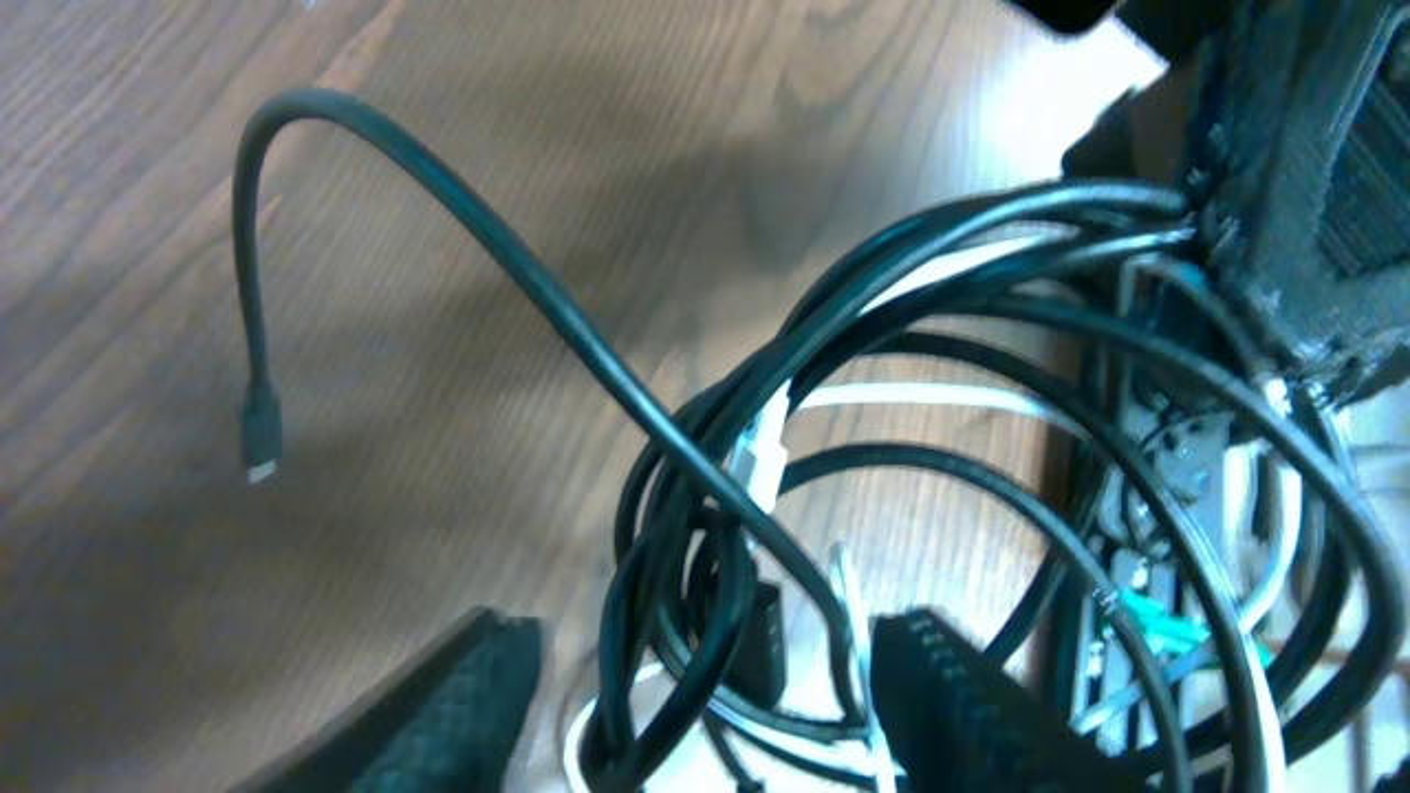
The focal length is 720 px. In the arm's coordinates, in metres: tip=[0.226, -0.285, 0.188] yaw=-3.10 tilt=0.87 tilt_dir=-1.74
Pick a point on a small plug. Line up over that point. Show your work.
Small plug: at (261, 426)
Where the gripper would land: (581, 676)
Gap right in the picture ≈ -0.128 m
Gap up in the picture ≈ 0.085 m
Picture right, in the arm's axes = (cos(yaw), sin(yaw)) = (cos(-3.10), sin(-3.10)) = (-0.999, -0.042)
Picture up, in the arm's axes = (-sin(yaw), cos(yaw)) = (0.042, -0.999)
Move = gap right × picture right + gap up × picture up = -0.128 × (-0.999, -0.042) + 0.085 × (0.042, -0.999) = (0.131, -0.080) m
New position = tip + move = (0.226, -0.285) + (0.131, -0.080) = (0.357, -0.365) m
Distance to move = √(0.131² + (-0.080)²) = 0.153 m
Lined up before moving (within 0.02 m)? 0.153 ≥ 0.02, so no
